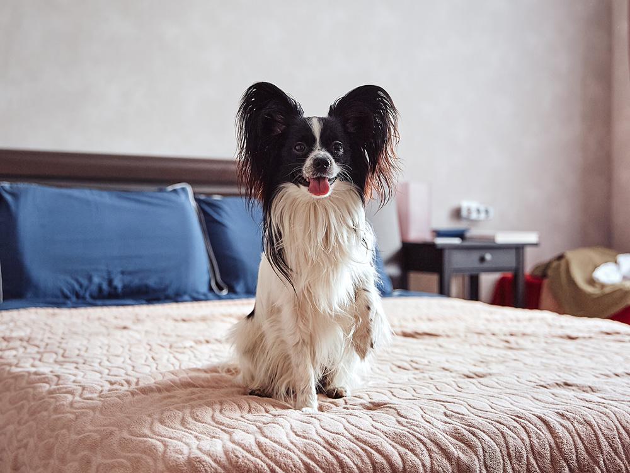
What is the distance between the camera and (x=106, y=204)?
94.3 inches

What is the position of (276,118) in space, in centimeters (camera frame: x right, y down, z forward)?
(-7, -21, 111)

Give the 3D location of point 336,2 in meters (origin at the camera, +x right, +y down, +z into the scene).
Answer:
(0.12, -1.30, 3.48)

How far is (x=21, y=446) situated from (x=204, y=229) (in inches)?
65.8

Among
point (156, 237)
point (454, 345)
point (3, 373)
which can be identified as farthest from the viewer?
point (156, 237)

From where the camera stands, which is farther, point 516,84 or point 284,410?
point 516,84

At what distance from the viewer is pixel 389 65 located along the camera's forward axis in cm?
363

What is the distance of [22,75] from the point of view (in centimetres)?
278

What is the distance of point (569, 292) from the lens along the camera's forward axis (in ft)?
11.1

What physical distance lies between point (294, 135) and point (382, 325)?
0.39 metres

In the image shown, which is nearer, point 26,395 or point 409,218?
point 26,395

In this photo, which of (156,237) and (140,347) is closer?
(140,347)

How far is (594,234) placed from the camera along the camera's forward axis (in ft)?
14.1

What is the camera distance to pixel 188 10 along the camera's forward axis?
311 cm

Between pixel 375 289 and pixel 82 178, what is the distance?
1975 millimetres

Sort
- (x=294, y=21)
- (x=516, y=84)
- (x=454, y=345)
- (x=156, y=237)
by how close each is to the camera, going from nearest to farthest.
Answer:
1. (x=454, y=345)
2. (x=156, y=237)
3. (x=294, y=21)
4. (x=516, y=84)

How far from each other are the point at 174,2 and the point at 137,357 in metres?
2.20

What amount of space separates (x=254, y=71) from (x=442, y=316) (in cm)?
182

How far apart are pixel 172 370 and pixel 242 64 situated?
225 cm

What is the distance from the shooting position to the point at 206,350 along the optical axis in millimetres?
1568

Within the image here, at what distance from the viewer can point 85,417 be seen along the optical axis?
1016 millimetres

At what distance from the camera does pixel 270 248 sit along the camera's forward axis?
1.15 m

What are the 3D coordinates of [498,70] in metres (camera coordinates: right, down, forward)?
(1.15, -1.04, 3.96)
